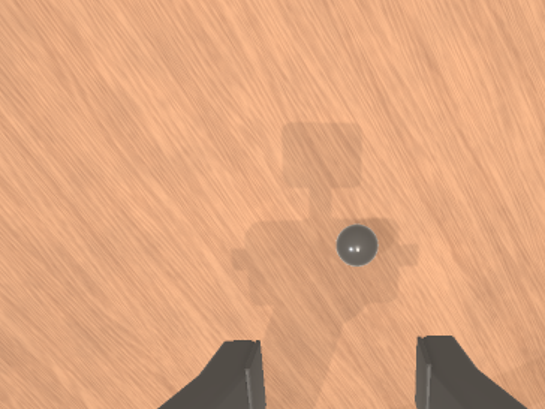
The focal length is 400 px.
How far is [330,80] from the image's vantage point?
1.262 feet

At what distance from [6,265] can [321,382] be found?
0.362 metres

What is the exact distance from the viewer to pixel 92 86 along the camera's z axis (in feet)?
1.387

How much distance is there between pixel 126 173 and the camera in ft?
1.432

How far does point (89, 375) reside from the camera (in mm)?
498

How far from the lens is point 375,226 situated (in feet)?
1.335

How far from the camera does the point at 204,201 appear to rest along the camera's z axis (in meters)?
0.430

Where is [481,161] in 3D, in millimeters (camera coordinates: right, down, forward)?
(210, -44, 375)

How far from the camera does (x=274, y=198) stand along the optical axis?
41.8cm

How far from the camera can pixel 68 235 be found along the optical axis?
1.514ft

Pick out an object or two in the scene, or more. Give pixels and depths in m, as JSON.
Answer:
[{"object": "ball", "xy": [357, 244], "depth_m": 0.371}]

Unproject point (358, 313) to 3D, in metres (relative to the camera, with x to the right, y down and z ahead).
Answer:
(0.098, 0.122, 0.431)
